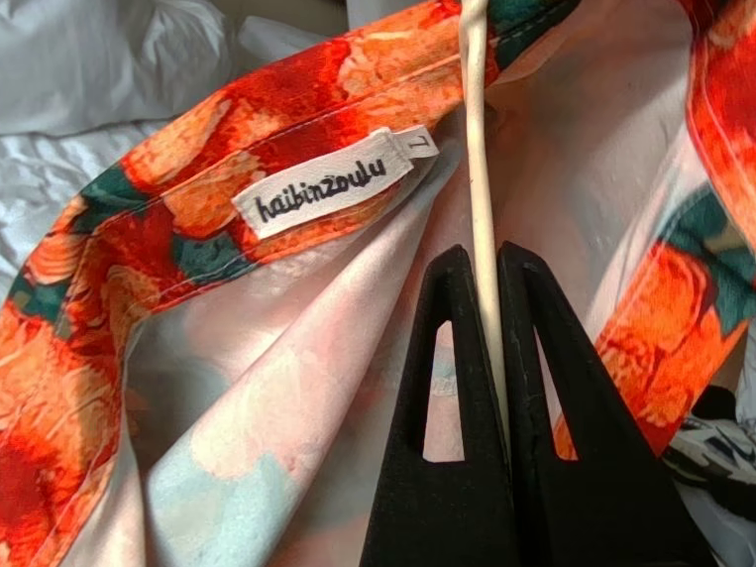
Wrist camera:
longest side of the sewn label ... 5.5 centimetres
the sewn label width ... 1.5 centimetres
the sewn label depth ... 16.7 centimetres
